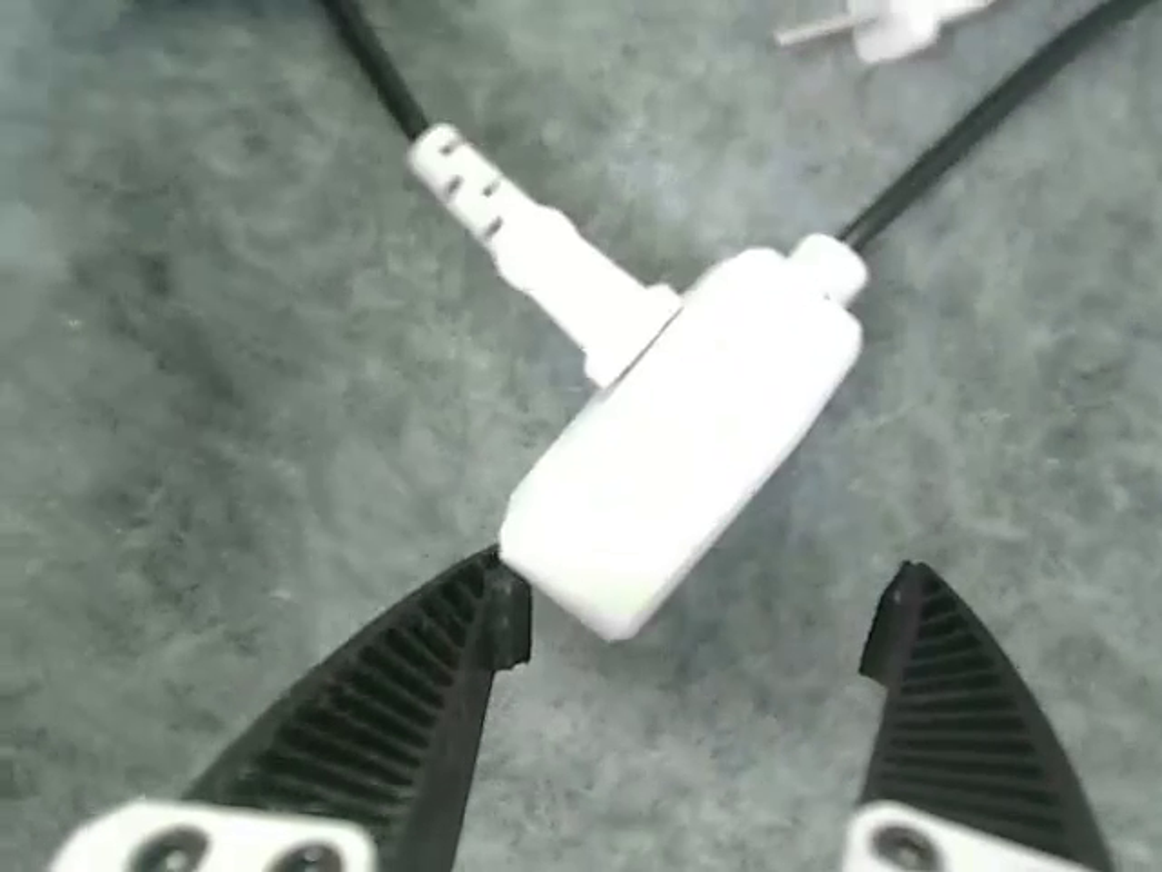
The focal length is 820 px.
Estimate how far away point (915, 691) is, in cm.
9.6
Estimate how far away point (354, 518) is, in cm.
12.8
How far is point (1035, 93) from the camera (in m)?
0.116
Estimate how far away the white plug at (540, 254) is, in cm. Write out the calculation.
Real size ≈ 3.9 cm
Edges: (411, 142), (645, 346)
Apparent size = √((645 − 411)² + (346 − 142)²) = 310 px
Distance = focal length × real size ÷ apparent size = 820 × 3.9 ÷ 310 = 10.3 cm
